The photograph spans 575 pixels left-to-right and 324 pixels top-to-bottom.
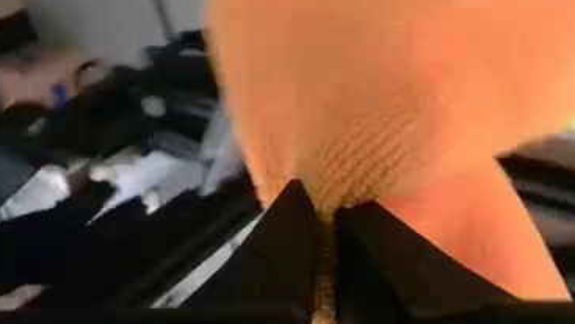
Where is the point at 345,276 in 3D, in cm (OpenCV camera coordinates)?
(0.9, 1.9, 8.6)

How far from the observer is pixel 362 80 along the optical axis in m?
0.11

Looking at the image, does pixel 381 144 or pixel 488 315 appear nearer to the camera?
pixel 488 315

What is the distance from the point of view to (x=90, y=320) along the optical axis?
3.6 cm

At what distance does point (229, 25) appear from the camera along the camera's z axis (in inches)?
5.32

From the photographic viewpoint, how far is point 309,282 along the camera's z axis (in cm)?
6.8

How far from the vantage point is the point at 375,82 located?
11.0cm

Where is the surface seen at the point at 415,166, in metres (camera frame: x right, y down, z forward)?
(0.026, 0.001, 0.102)

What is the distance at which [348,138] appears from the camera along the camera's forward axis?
0.339 ft

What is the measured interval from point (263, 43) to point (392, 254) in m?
0.07

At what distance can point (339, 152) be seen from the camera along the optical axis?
0.10 metres

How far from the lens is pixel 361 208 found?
0.09 meters

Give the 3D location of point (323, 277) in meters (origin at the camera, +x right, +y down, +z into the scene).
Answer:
(0.006, 0.021, 0.094)

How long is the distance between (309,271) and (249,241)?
0.036 ft

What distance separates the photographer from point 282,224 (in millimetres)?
83

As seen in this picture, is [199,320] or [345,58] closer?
[199,320]

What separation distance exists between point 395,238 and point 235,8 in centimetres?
8.4

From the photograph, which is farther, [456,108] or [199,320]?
[456,108]

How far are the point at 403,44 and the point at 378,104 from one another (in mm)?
19

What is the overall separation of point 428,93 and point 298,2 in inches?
1.70
